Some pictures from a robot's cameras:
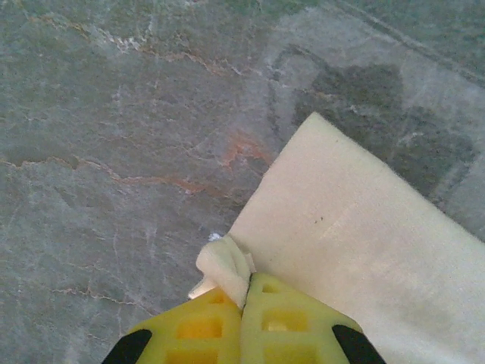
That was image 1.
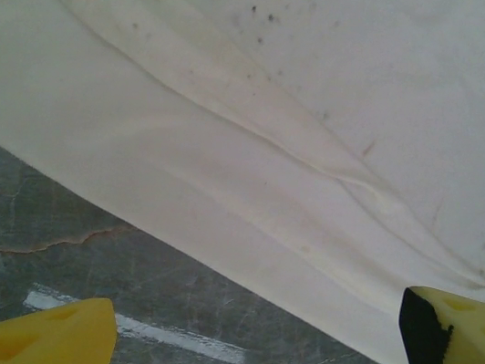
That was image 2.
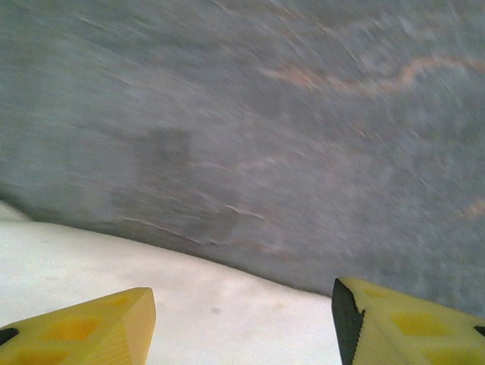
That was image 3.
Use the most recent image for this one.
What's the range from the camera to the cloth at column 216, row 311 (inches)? 6.8 in
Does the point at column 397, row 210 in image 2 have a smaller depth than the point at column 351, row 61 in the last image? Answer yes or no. no
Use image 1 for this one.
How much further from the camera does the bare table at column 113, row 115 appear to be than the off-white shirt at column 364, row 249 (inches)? 0.9 in
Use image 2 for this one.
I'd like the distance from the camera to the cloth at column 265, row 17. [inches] 7.6 in
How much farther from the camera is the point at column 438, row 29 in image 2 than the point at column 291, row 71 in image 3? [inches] 2.9 in
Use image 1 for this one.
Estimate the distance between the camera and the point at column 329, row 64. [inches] 3.2 in
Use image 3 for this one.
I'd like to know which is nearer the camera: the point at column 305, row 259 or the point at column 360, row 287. the point at column 360, row 287
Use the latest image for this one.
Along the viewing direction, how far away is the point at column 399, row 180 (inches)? 7.7 in
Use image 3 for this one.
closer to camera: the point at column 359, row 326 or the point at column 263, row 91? the point at column 359, row 326
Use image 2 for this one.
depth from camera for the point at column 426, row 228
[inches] 10.5 in
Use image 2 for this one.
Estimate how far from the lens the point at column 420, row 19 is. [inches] 9.2 in
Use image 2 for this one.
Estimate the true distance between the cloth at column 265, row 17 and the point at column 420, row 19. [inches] 4.6 in
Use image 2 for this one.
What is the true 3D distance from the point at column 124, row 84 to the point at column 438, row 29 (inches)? 8.5 in
